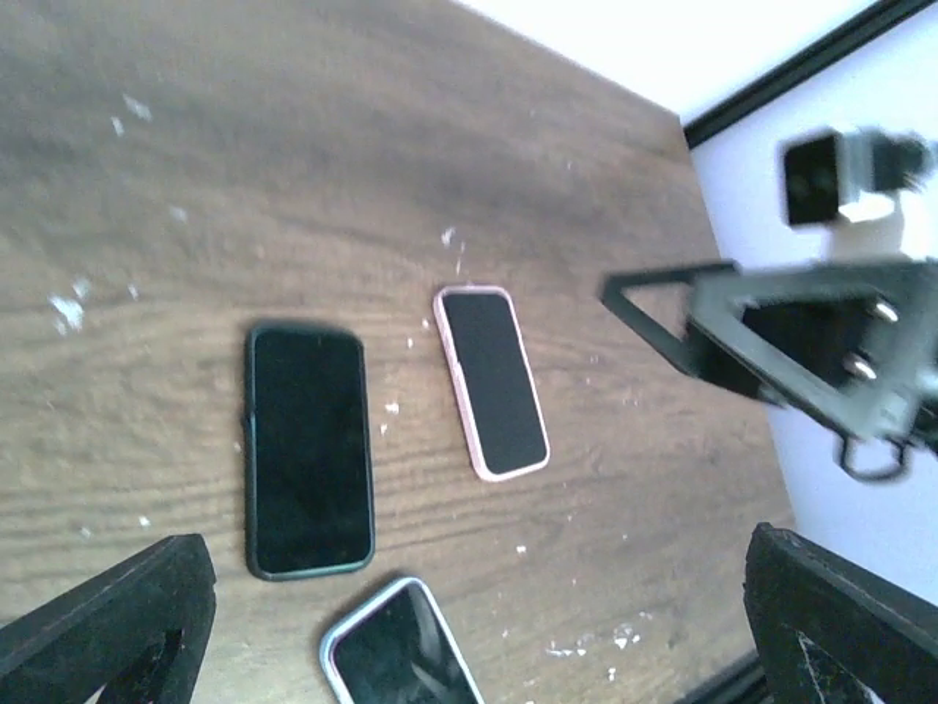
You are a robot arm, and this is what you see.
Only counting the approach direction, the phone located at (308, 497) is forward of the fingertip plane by 0.197 m.
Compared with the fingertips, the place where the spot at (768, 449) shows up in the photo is higher.
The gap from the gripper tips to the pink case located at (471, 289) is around 0.383 m.
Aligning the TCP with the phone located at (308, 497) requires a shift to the left.
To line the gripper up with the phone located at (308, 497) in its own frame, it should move 0.098 m left and 0.144 m down.
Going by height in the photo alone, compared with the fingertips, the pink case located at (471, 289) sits higher.
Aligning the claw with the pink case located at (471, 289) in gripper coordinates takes 0.004 m left and 0.076 m down.
